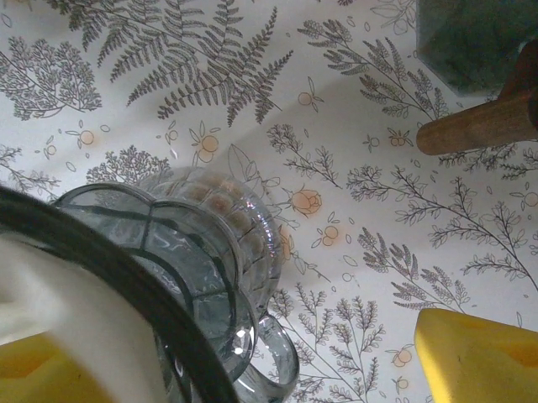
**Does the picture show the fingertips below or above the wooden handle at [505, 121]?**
below

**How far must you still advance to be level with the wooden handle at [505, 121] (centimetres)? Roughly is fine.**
6 centimetres

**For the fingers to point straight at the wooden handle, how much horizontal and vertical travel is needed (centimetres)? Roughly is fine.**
9 centimetres right, 5 centimetres up

